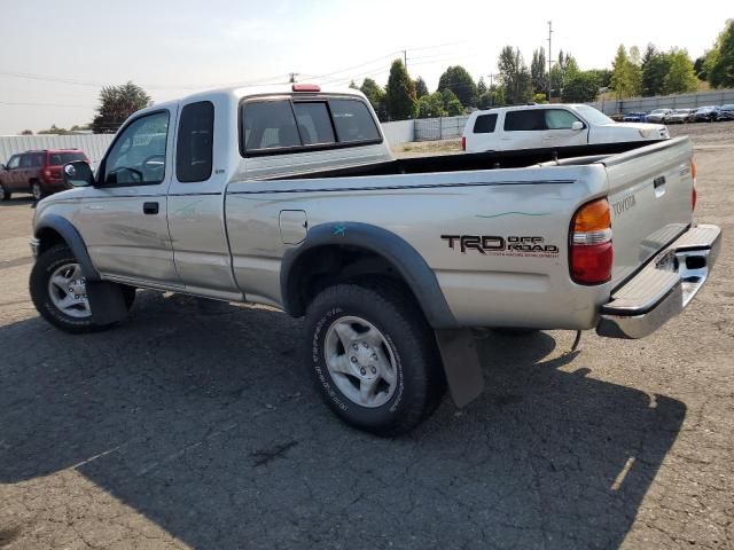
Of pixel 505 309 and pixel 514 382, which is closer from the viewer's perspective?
pixel 505 309

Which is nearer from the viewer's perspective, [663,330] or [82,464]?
[82,464]

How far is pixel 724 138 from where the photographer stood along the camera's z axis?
27.1 m

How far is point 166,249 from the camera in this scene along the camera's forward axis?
14.6 ft

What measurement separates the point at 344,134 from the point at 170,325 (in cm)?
252

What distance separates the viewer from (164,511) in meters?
2.83

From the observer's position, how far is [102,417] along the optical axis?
3865 millimetres

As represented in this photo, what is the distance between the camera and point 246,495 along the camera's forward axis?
2.91 m

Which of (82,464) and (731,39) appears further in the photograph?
(731,39)

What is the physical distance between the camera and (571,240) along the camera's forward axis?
8.30 feet

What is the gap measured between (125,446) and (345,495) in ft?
4.81

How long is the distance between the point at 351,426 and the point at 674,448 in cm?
174

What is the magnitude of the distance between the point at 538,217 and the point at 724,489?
1.52 metres

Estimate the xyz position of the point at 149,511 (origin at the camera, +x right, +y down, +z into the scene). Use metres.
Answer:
(-1.05, 1.15, 2.84)

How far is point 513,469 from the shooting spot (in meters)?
2.97

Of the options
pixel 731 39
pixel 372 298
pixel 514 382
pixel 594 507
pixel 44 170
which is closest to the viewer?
pixel 594 507

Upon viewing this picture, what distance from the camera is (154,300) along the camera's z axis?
665 centimetres

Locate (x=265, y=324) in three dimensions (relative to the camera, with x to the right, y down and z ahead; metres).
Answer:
(-0.96, 0.47, 5.53)

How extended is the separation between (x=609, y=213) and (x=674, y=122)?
53.2m

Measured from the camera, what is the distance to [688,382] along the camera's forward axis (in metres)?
3.73

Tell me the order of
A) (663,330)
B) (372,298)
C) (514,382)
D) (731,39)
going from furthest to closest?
(731,39)
(663,330)
(514,382)
(372,298)

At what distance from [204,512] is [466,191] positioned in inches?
77.4

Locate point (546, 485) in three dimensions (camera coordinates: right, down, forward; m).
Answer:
(0.86, 1.01, 2.82)
